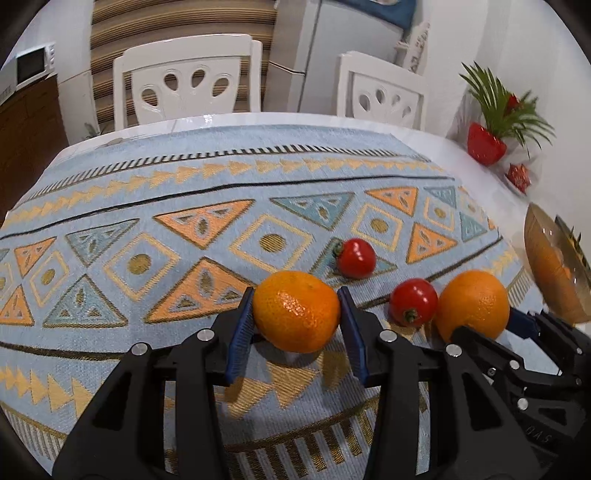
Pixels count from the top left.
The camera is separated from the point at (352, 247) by 15 cm.
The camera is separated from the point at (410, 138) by 46 cm.
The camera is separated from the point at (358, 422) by 9 cm.
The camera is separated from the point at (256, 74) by 45 cm.
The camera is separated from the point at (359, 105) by 54 cm.
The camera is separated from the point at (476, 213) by 26 cm.
